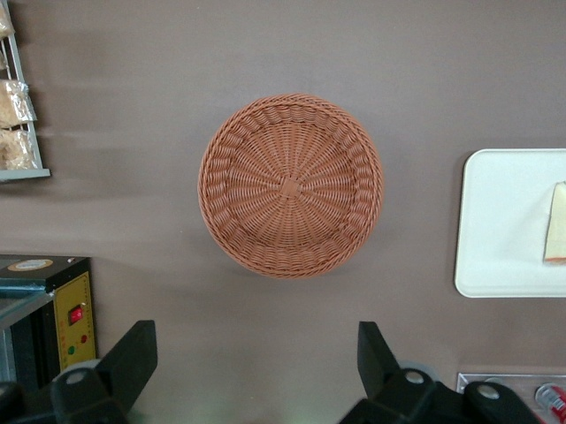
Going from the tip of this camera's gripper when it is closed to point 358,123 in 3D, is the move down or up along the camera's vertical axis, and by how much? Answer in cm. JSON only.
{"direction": "up", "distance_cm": 19.4}

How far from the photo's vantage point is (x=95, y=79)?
572mm

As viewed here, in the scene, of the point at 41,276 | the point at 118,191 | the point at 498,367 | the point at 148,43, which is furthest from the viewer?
the point at 498,367

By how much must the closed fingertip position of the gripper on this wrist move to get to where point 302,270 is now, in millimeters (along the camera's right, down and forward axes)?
(41, 38, 411)

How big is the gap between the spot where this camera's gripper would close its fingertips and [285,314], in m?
0.494

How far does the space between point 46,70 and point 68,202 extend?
8.82 inches

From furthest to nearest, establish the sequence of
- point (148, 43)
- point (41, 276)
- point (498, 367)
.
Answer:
point (498, 367)
point (148, 43)
point (41, 276)

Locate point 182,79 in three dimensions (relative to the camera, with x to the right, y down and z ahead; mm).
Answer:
(-171, -229, 569)

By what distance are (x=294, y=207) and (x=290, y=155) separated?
0.286 feet

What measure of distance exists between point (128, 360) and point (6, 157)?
615 mm

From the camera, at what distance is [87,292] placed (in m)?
0.618

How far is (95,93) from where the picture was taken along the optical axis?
22.67 inches

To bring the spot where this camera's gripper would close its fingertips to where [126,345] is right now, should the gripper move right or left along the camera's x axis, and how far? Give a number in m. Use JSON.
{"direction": "left", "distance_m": 0.045}

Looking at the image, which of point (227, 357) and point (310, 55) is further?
point (227, 357)

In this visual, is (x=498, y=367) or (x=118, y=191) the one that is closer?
(x=118, y=191)

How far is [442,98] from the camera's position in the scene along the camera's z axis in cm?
56.7

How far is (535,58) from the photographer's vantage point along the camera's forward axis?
554 millimetres

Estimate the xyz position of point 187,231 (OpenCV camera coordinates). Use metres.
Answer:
(-0.176, 0.027, 0.615)

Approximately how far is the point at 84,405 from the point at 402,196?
575 mm

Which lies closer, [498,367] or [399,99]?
[399,99]

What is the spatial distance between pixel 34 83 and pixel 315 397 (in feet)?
2.491

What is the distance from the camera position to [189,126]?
0.582 metres

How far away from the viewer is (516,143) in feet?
1.896

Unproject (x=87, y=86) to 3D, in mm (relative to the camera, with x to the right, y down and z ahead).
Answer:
(-334, -220, 574)

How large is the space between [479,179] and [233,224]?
431mm

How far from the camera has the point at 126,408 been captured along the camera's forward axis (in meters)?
0.121

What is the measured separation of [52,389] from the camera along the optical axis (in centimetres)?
9.9
